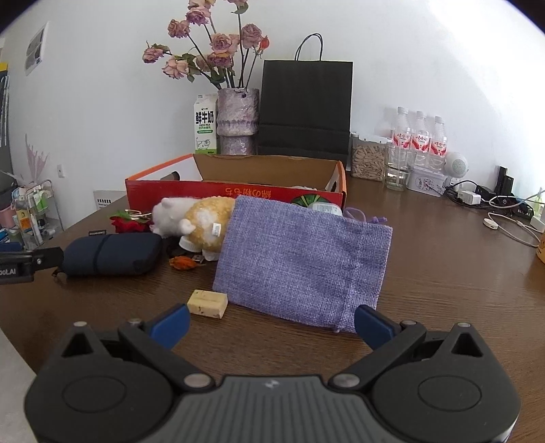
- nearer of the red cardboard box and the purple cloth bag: The purple cloth bag.
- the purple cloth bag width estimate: 9.5 centimeters.
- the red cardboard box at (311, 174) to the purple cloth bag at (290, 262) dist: 34.8 centimeters.
